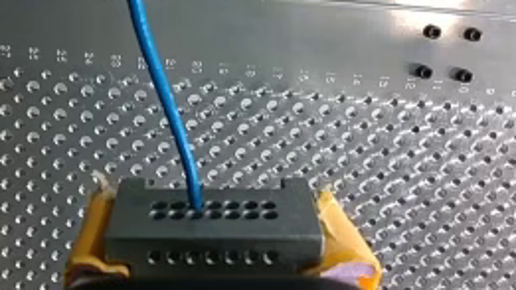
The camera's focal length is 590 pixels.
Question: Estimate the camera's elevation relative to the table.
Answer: The camera is at 17.0 inches.

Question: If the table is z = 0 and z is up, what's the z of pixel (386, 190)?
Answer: It's 0.0 inches up.

